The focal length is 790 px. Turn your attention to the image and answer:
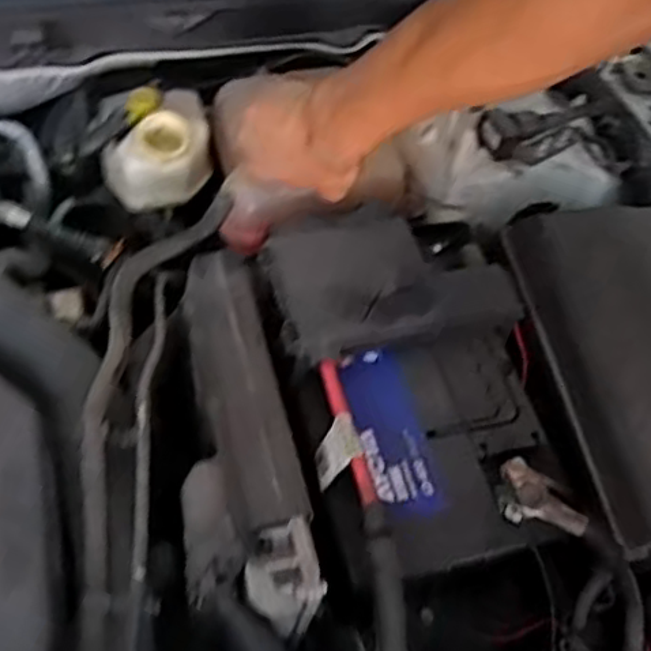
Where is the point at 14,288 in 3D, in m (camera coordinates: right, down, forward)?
(-0.221, -0.026, 0.547)

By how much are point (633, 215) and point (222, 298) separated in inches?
14.05

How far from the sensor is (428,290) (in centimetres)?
57.5

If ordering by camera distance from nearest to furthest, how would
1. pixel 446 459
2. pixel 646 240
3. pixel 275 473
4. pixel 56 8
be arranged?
pixel 275 473 < pixel 446 459 < pixel 56 8 < pixel 646 240

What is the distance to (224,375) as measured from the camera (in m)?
0.526

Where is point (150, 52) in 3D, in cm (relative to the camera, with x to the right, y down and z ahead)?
(-15.1, -23.6, 66.2)

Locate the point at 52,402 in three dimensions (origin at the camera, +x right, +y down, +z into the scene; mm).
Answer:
(-186, 52, 529)

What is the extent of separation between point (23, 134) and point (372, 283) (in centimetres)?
35.8

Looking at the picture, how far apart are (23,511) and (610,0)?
0.398m

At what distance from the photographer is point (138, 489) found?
498 millimetres

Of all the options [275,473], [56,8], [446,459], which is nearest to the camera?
[275,473]

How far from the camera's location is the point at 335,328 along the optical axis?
1.786 feet

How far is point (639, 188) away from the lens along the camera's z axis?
73.0 cm

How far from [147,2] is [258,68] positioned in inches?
4.95

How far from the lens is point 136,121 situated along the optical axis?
0.652 meters

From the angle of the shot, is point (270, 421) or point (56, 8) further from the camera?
point (56, 8)

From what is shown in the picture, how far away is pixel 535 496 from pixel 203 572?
0.223 m

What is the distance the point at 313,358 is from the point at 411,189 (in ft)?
0.769

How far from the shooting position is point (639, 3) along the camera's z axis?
1.088 ft

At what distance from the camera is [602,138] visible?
2.369 feet

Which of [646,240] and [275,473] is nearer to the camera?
[275,473]

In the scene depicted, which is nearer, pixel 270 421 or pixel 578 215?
pixel 270 421

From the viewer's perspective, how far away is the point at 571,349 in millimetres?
606
